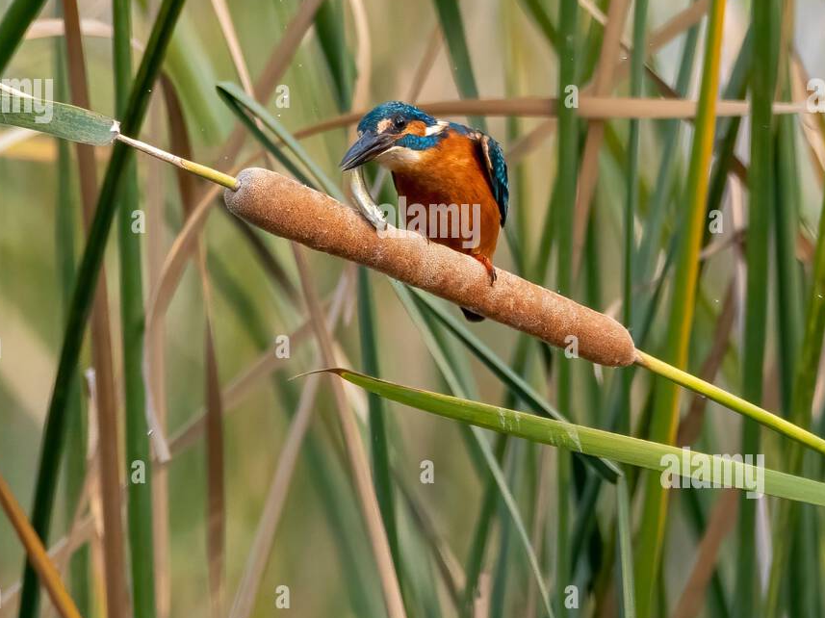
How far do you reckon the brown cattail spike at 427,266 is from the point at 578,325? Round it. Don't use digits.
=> Three inches
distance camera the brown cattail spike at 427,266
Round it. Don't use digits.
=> Twenty-one inches
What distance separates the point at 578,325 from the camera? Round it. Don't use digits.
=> Twenty-one inches
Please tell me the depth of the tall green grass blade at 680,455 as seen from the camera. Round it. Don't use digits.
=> Twenty-one inches
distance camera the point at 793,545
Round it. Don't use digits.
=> Thirty-one inches
